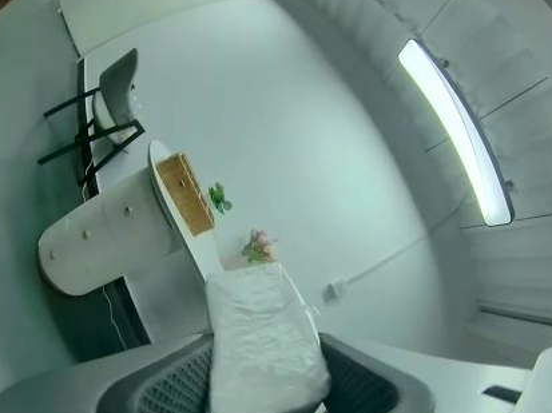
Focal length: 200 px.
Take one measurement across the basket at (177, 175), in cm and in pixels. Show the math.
True size ≈ 30.1 cm
Opposite edges: (169, 158), (205, 230)
Size in the image = √((205 − 169)² + (230 − 158)²) = 80 px
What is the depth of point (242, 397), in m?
0.079
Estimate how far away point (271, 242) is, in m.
1.267
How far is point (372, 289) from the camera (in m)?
1.281
